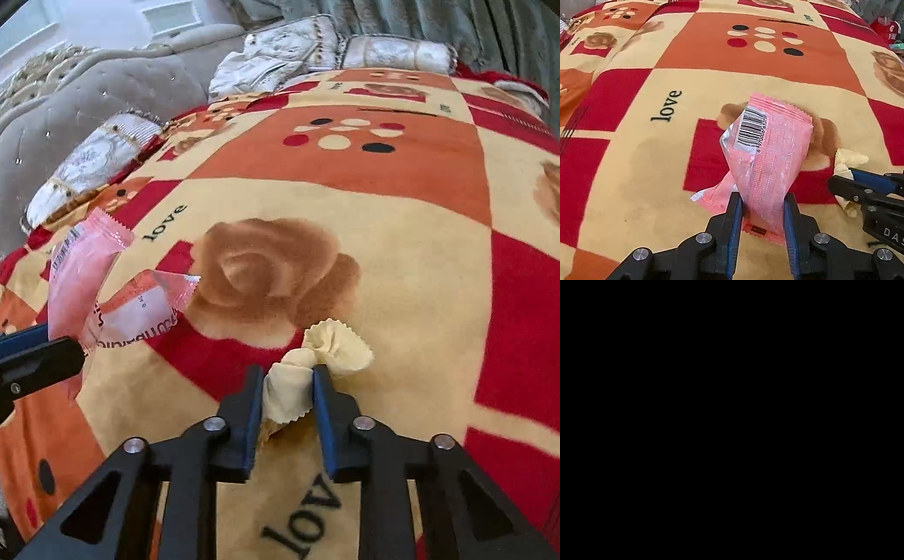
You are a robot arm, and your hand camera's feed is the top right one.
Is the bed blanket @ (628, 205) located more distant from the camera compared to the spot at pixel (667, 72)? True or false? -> False
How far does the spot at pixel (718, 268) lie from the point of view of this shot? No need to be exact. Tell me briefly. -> 3 inches from the camera.
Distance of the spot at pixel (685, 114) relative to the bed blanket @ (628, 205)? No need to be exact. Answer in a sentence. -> That's roughly 5 inches.
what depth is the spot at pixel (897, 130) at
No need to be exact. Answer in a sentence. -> It's about 9 inches away.
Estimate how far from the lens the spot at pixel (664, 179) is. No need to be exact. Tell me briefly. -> Close to 8 inches.
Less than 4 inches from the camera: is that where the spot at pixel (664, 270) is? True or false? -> True
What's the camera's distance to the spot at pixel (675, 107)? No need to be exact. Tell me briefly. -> Maybe 10 inches.
